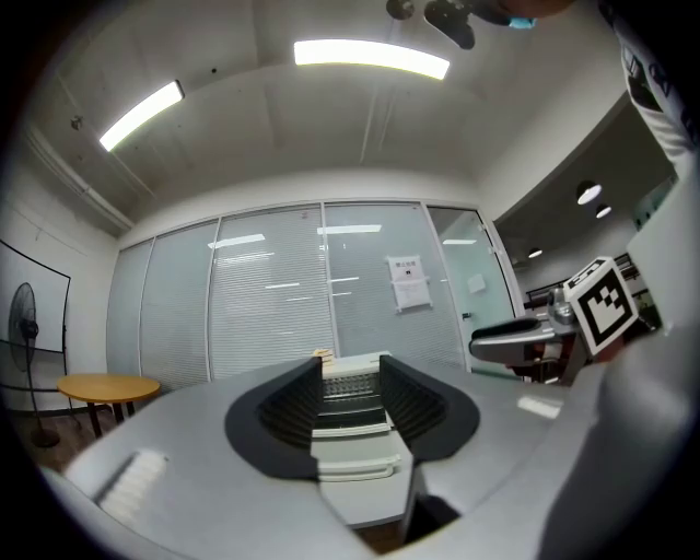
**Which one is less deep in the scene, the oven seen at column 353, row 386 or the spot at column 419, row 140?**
oven seen at column 353, row 386

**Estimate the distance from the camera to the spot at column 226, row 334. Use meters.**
1.07

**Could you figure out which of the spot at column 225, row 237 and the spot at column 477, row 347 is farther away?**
spot at column 225, row 237

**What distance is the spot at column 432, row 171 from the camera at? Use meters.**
1.92

